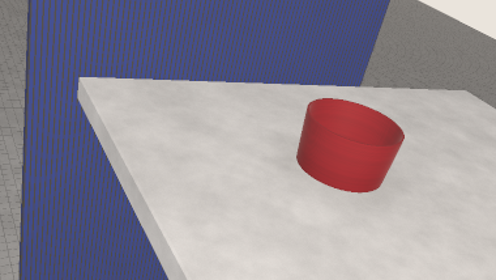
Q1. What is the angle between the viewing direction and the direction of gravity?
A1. About 64°

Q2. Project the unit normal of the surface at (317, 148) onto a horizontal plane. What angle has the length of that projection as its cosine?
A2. About 4°

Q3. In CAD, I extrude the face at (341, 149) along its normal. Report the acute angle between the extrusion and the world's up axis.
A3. About 86°

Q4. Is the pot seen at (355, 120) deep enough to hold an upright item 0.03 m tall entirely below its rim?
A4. Yes

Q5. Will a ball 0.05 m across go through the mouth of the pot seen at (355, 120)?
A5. Yes

